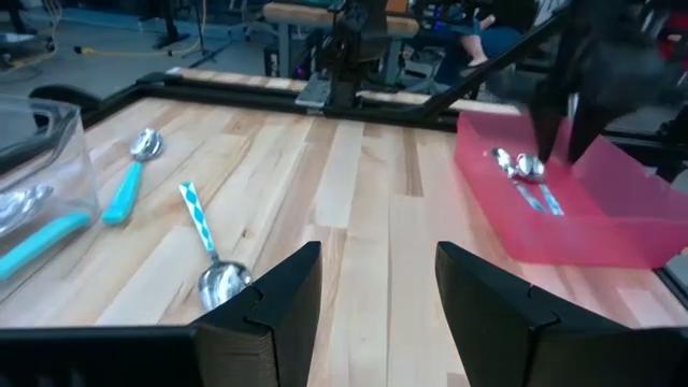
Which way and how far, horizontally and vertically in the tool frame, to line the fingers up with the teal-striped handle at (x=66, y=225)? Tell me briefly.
It's 270 mm left and 77 mm down.
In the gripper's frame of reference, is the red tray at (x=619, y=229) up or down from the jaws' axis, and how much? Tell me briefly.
It's 84 mm down.
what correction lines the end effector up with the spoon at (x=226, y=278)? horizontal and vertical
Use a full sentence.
Centering the claw on the spoon at (x=226, y=278) means moving it 110 mm left and 106 mm down.
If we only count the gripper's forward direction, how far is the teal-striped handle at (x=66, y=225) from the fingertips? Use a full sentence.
Moving straight along its axis, the tool tip reaches the level of the teal-striped handle at (x=66, y=225) after 191 mm.
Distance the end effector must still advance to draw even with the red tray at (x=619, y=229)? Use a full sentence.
The fingertips would draw even with the red tray after a forward move of 198 mm.
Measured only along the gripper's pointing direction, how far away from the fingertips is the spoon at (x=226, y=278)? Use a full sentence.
For the fingertips to be even with the spoon at (x=226, y=278), the arm must advance 149 mm.
